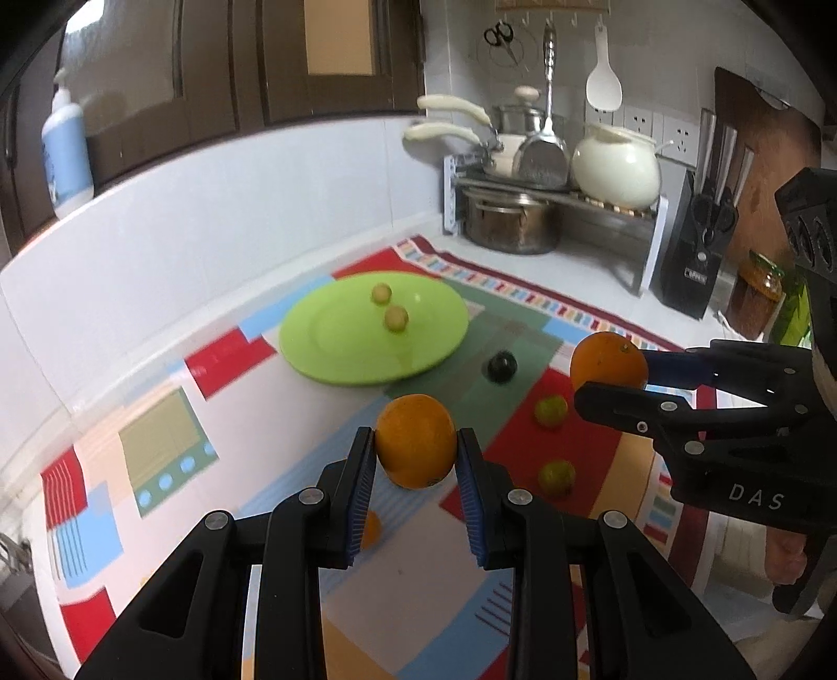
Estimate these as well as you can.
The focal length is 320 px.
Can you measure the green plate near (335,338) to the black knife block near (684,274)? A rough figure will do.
21 inches

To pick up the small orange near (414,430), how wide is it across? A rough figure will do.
1 inch

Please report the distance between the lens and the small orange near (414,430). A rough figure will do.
4 inches

